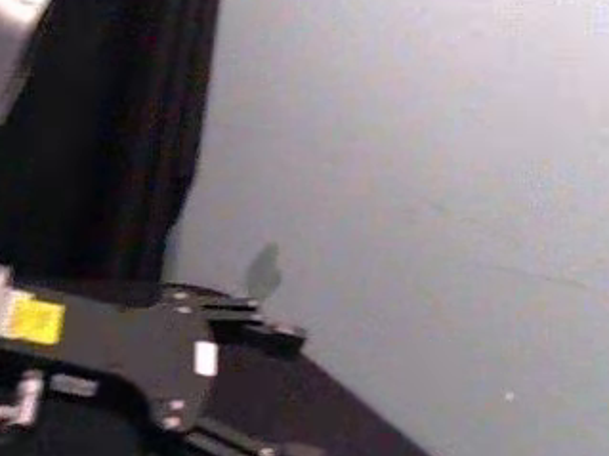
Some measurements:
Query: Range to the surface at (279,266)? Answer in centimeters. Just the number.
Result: 79.3
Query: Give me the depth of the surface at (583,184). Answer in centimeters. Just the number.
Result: 51.6
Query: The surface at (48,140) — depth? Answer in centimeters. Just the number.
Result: 90.7
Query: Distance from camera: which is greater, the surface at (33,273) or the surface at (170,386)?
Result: surface at (33,273)
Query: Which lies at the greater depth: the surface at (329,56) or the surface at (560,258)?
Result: surface at (329,56)
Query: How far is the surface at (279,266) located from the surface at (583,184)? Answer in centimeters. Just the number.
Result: 35.3
